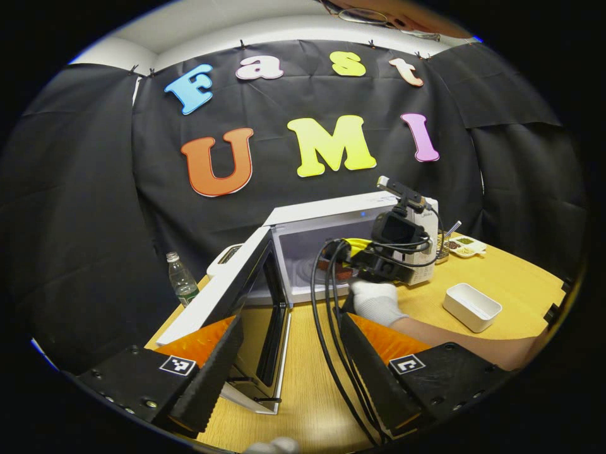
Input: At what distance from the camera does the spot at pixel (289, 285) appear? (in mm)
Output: 440 millimeters
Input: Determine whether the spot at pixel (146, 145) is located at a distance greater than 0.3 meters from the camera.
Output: yep
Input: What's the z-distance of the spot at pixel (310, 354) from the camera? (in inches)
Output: 11.7 inches
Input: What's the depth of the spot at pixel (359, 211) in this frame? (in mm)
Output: 391 millimeters
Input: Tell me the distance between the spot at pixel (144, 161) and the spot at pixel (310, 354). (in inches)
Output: 36.2 inches
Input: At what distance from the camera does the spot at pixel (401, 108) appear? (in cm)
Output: 72.3 centimeters
